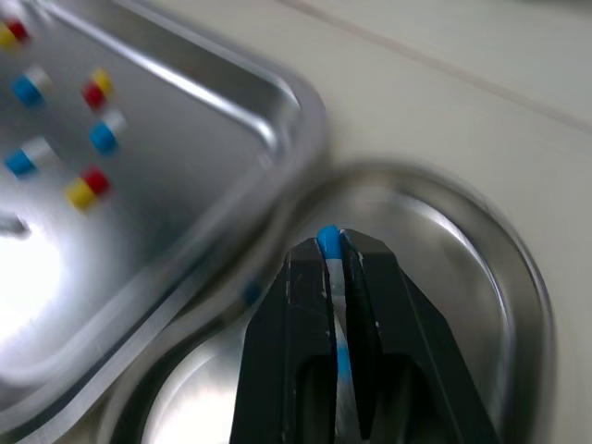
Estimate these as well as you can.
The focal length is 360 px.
Operator: Report the depth value at the spot at [280, 145]. Measure in cm.
Robot: About 18.7 centimeters.
Operator: Report the depth value at the spot at [393, 294]. Measure in cm.
Robot: About 6.8 centimeters.
Operator: Report the depth value at the spot at [8, 302]. Measure in cm.
Robot: About 14.7 centimeters.
Operator: Report the depth value at the spot at [141, 19]. Measure in cm.
Robot: About 21.9 centimeters.
